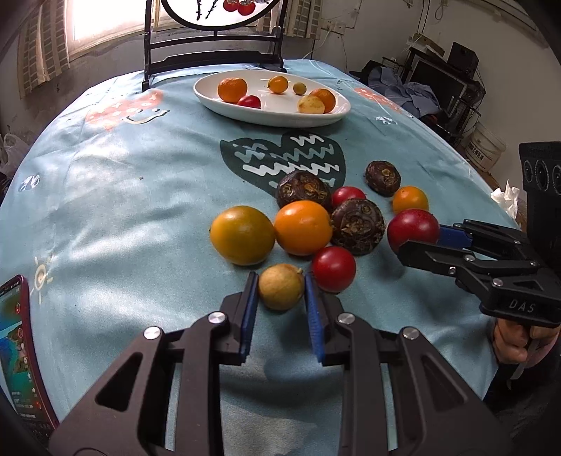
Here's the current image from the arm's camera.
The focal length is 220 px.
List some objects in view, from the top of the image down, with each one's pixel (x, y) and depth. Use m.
1. black framed stand: [272, 60], 0.476 m
2. white oval plate: [280, 110], 0.298 m
3. dark brown water chestnut: [382, 177], 0.210 m
4. dark brown water chestnut: [297, 185], 0.168 m
5. dark brown water chestnut: [358, 225], 0.146 m

